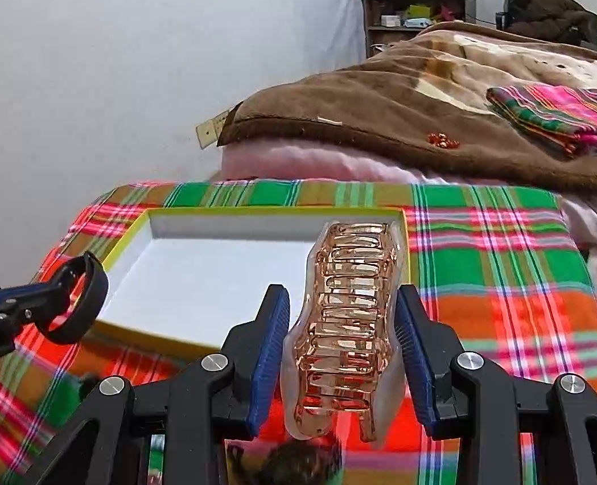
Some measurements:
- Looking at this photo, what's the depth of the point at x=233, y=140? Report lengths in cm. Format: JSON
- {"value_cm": 58.7}
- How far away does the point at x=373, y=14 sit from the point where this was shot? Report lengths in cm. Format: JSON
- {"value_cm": 198.8}
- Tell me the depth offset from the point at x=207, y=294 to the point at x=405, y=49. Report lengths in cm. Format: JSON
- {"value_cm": 56.3}
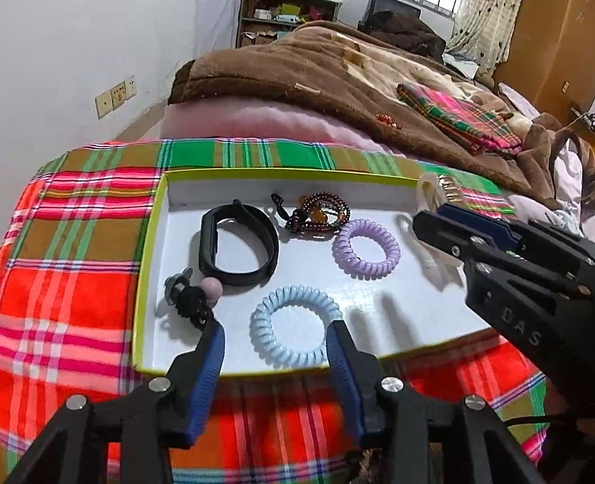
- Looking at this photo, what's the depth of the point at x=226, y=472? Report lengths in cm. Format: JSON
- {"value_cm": 11.3}
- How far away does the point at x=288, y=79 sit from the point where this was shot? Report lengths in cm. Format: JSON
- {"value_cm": 41.0}
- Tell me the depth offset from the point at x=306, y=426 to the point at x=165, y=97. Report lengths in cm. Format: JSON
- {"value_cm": 110.2}
